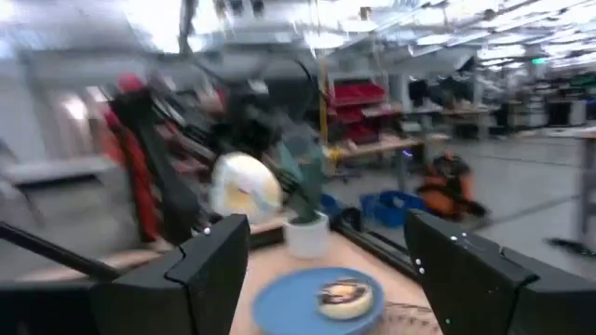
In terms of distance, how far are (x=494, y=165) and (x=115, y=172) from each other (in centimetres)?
476.8

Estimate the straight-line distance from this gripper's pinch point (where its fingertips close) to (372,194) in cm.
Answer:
314.1

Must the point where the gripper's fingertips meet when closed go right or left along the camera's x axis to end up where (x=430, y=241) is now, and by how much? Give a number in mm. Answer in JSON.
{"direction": "right", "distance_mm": 28}

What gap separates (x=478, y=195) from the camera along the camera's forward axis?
10.921 ft

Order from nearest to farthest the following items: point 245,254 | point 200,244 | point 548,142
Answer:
point 200,244, point 245,254, point 548,142

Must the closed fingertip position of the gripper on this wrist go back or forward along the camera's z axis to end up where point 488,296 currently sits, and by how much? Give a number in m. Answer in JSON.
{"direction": "back", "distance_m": 0.043}

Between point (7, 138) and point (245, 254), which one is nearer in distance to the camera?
point (245, 254)

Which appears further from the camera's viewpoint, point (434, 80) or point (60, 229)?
point (434, 80)

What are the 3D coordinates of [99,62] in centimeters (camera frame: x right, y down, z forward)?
(-279.0, -148.6, 416.1)

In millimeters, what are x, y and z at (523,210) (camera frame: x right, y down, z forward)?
(2091, 385, 2791)

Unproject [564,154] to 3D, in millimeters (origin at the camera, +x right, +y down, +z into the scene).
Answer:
(3692, -204, 4166)

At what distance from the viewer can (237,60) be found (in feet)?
14.59

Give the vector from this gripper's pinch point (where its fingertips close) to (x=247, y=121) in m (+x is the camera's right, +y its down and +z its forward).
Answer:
(-0.091, -0.092, 0.353)

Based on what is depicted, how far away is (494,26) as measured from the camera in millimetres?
4593

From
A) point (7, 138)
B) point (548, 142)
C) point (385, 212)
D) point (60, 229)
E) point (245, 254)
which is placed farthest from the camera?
point (548, 142)

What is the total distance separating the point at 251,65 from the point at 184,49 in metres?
0.97

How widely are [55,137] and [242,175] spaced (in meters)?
5.08

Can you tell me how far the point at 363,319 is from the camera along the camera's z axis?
1.325ft

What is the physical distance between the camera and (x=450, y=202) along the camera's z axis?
278.6 cm

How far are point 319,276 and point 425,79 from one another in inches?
197.56

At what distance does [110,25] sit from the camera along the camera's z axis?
408.4 cm

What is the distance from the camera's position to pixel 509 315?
0.06 meters

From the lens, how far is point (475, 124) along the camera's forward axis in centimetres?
496.8

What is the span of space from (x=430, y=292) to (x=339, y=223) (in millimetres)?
699

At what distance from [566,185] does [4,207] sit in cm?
655.0

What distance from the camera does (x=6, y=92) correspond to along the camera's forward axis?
3.92 m

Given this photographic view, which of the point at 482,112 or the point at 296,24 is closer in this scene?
the point at 296,24
